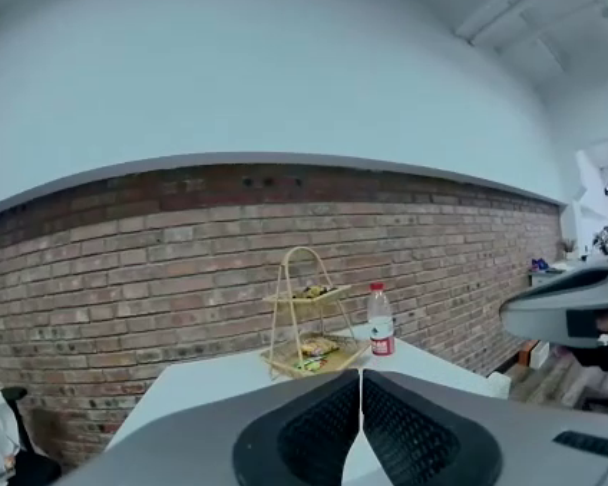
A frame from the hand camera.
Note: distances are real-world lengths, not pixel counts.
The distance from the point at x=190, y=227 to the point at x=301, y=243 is 16.1 inches.
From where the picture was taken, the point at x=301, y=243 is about 33.2 inches away.
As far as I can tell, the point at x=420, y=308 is 36.3 inches from the camera.
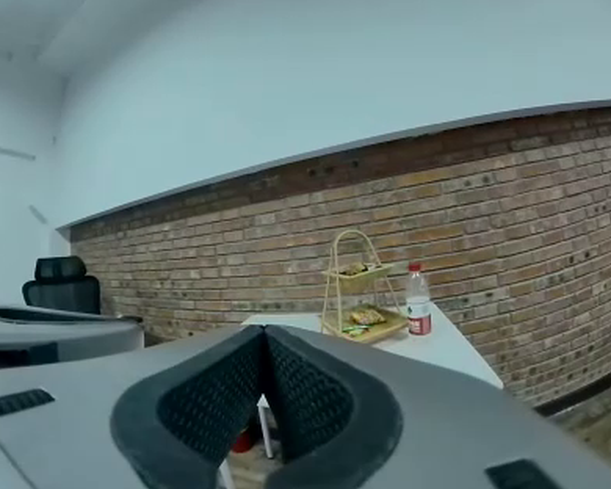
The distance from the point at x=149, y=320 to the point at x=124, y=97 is 60.7 inches.
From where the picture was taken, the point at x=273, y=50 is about 35.2 inches away.
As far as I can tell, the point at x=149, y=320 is 52.2 inches from the camera.
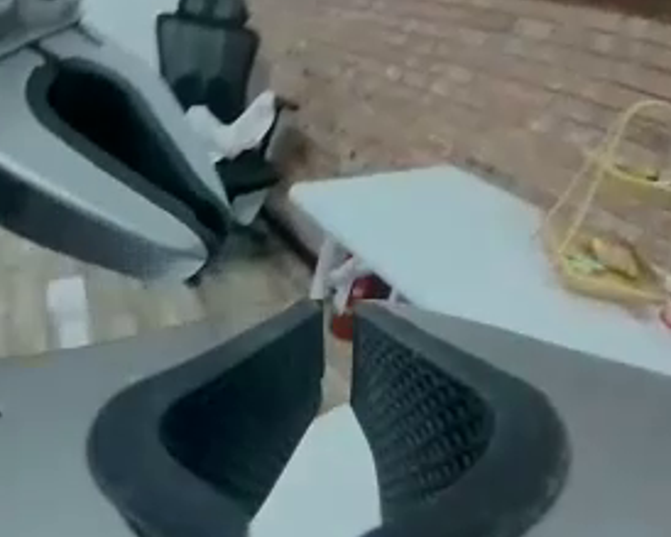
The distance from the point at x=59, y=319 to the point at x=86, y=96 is 53.9 inches.
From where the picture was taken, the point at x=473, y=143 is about 39.9 inches away.
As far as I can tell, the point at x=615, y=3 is 23.4 inches from the camera.
